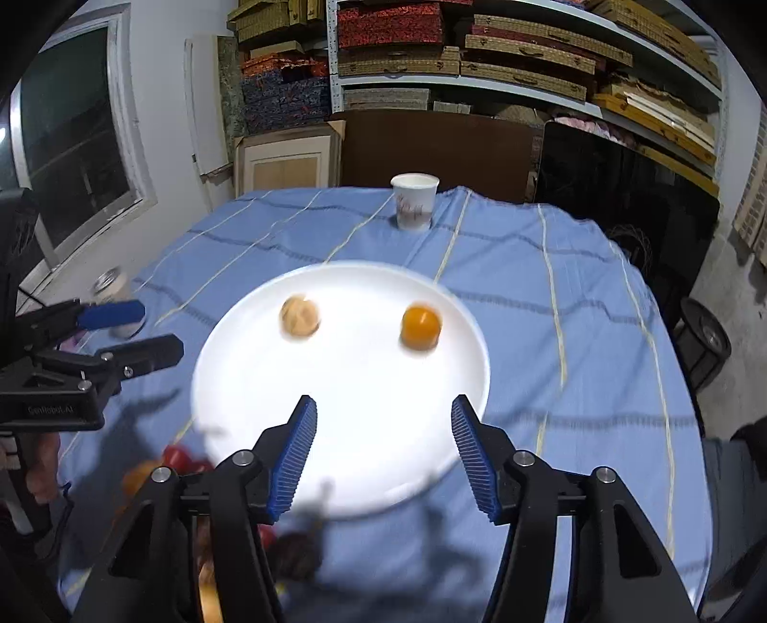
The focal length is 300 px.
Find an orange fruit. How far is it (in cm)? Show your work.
Location: (422, 323)
Endpoints: (417, 350), (424, 305)
Size in the image = sqrt((424 - 417)**2 + (350 - 305)**2) = 46 px
Physical size ~ 4.1 cm
Depth = focal length * physical size / size in the image = 300 * 4.1 / 46 = 26.7 cm
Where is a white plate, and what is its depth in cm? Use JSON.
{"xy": [384, 438], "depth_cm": 21.8}
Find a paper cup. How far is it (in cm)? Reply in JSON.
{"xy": [413, 189], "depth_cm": 40.3}
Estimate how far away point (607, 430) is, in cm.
20.2
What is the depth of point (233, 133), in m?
1.238
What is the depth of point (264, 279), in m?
0.379
